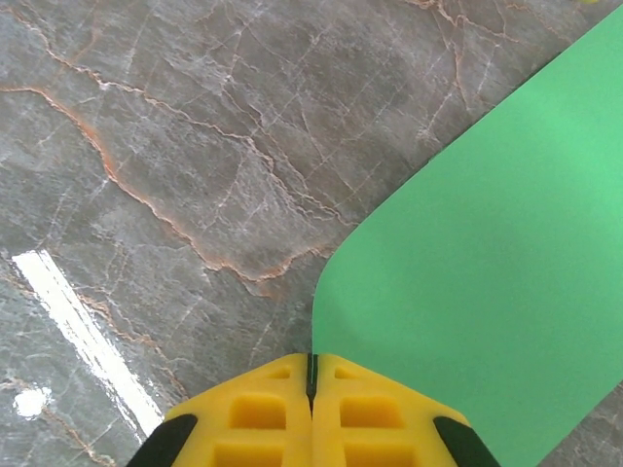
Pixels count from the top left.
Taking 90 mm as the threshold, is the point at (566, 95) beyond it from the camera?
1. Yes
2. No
1. Yes
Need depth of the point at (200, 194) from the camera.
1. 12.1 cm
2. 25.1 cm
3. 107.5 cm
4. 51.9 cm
1. 12.1 cm
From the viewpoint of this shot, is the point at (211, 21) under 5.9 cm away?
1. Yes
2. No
2. No
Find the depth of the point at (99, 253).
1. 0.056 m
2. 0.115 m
2. 0.115 m
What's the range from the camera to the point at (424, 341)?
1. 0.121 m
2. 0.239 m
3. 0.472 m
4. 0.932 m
1. 0.121 m
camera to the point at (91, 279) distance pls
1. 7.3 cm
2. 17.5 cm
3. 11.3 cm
3. 11.3 cm
